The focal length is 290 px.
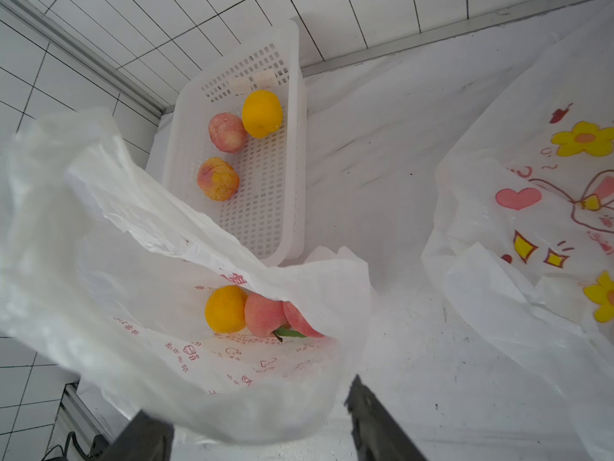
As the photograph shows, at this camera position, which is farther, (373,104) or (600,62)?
(373,104)

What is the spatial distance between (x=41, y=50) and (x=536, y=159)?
2.899 ft

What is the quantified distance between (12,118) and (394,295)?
79.0 cm

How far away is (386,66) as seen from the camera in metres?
0.471

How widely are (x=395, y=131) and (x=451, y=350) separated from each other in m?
0.264

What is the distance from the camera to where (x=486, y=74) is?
404 millimetres

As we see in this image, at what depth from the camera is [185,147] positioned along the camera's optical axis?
52.5 centimetres

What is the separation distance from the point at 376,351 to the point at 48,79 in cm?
82.2

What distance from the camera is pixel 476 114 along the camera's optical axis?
392 mm

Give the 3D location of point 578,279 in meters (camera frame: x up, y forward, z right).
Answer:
(-0.038, 0.277, 0.216)

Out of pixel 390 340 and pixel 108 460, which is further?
pixel 390 340

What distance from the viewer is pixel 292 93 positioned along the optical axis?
0.397 m

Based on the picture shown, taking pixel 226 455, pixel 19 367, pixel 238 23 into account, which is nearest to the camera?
pixel 226 455

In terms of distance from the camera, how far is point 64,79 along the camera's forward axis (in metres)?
0.604

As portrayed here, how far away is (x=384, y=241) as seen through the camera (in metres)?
0.392

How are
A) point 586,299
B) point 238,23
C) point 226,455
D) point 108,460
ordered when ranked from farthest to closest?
point 238,23 > point 226,455 > point 586,299 > point 108,460

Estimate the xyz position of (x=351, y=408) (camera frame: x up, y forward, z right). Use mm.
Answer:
(-53, 97, 13)

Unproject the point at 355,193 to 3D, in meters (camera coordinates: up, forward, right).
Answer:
(0.048, 0.429, 0.064)

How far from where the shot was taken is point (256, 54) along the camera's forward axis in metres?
0.469

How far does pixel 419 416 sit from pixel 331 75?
47.3 centimetres

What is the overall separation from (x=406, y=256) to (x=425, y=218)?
48 millimetres

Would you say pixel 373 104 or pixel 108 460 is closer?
pixel 108 460

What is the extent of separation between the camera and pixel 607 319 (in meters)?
0.262
